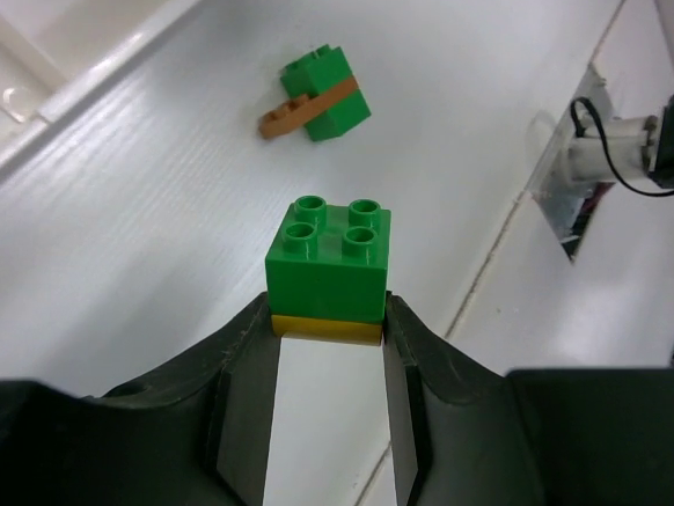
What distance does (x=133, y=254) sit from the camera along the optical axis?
0.813 feet

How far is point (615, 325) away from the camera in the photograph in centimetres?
59.7

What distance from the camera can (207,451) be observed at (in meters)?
0.075

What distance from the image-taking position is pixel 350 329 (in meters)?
0.128

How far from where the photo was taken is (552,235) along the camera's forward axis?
48.9 centimetres

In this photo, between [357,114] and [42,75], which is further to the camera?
[357,114]

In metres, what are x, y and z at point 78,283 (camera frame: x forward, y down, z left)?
(0.233, 0.015, 0.131)

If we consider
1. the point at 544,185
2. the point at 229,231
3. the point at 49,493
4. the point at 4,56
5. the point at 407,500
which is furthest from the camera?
the point at 544,185

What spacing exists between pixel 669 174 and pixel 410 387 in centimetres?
45.2

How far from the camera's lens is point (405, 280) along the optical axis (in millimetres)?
368

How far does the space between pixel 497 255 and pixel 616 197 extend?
267mm

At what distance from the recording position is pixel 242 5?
0.273 meters

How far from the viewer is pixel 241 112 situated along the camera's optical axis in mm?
278

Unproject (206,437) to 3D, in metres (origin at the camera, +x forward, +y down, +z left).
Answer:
(0.075, 0.030, 0.021)

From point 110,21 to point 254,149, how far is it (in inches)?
3.89

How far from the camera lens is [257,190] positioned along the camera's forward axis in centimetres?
28.8

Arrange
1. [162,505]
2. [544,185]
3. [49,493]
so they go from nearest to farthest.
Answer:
1. [49,493]
2. [162,505]
3. [544,185]

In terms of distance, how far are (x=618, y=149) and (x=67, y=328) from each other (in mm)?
494

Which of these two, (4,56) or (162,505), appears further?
(4,56)

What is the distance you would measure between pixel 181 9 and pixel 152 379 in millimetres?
177

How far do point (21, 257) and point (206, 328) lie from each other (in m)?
0.101

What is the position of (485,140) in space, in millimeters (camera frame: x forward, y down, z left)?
(418, -105, -139)
